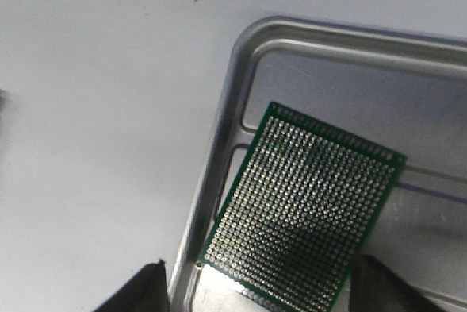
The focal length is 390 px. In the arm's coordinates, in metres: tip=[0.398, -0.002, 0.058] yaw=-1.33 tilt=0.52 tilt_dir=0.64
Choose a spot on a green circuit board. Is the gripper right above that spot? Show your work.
Green circuit board: pixel (309, 192)
Spot straight below the gripper: (285, 271)
Error right in the image ≈ 0.011 m
Error up in the image ≈ 0.032 m
Image right, in the arm's axes = (cos(yaw), sin(yaw)) = (cos(-1.33), sin(-1.33)) = (0.238, -0.971)
Image up, in the arm's axes = (-sin(yaw), cos(yaw)) = (0.971, 0.238)
Move = error right × image right + error up × image up = 0.011 × (0.238, -0.971) + 0.032 × (0.971, 0.238) = (0.034, -0.003) m
New position = tip + move = (0.398, -0.002) + (0.034, -0.003) = (0.432, -0.005) m
Length of the move = √(0.034² + (-0.003)²) = 0.034 m
Lined up (within 0.02 m)? 0.034 ≥ 0.02, so no
